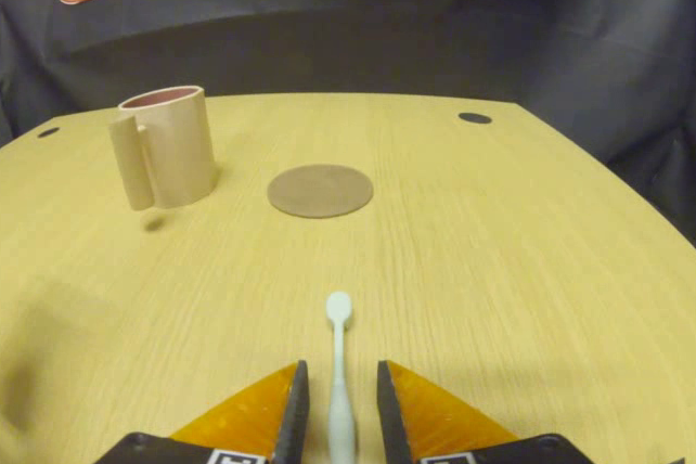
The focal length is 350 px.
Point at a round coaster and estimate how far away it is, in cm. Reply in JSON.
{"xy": [317, 190], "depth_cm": 30.5}
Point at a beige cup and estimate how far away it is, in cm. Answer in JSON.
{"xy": [162, 141], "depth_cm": 24.4}
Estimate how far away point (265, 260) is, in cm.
22.6
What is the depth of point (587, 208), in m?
0.286
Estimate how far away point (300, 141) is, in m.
0.408
